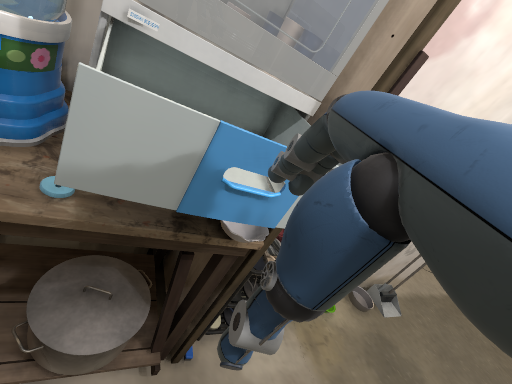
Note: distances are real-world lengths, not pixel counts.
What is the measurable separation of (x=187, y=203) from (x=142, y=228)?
0.262 meters

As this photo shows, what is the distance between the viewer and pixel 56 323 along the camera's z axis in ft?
2.554

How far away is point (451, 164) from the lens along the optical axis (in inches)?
3.28

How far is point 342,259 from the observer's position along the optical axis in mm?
118

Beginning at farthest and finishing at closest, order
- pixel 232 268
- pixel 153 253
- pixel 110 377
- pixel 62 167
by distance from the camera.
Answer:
pixel 153 253, pixel 110 377, pixel 232 268, pixel 62 167

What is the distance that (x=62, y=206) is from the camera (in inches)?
20.75

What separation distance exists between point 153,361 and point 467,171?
1.200 m

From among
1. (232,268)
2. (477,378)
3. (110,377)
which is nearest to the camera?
(232,268)

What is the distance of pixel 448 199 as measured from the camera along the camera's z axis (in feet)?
0.261

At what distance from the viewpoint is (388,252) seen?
0.114m

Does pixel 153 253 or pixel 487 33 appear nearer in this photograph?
pixel 487 33

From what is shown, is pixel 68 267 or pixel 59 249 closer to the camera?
pixel 68 267

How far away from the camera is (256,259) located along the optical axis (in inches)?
33.00

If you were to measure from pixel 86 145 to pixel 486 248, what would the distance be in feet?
1.096

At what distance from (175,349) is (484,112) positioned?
1.795 metres

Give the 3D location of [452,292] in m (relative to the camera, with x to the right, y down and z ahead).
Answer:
(0.058, 0.030, 0.081)

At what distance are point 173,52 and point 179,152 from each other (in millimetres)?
378

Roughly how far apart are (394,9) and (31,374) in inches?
53.36

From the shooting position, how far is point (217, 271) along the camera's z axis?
0.848 m

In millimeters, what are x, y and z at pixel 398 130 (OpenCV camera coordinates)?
(58, -25, 112)

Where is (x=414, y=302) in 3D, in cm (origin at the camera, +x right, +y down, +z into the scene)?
(148.1, 103.2, 258.1)

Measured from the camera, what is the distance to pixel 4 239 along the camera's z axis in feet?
3.706

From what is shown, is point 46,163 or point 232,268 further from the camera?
point 232,268
